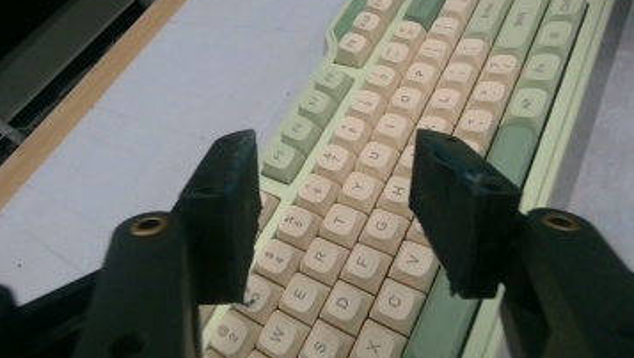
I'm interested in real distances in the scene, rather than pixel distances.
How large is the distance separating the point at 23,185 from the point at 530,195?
0.383 m

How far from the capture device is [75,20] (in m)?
1.470

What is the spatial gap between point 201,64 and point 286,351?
10.61 inches

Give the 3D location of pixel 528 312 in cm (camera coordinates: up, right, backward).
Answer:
(-2.6, 4.1, -7.4)

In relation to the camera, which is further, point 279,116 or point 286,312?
point 279,116

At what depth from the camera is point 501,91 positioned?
7.42 inches

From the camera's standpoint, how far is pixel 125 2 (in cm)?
160.8

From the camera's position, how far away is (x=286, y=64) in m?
0.304

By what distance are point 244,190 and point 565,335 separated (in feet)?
0.220

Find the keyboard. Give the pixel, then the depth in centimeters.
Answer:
(473,54), 20.6 centimeters

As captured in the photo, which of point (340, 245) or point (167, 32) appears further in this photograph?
point (167, 32)

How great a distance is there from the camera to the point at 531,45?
0.205 meters

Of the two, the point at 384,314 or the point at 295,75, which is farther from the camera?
the point at 295,75

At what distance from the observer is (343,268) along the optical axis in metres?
0.168

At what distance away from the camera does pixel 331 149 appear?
19.6cm

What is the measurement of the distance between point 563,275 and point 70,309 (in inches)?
3.31

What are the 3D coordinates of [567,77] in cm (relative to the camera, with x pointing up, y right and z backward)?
(5.0, 12.4, -19.1)

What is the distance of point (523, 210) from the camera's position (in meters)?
0.162
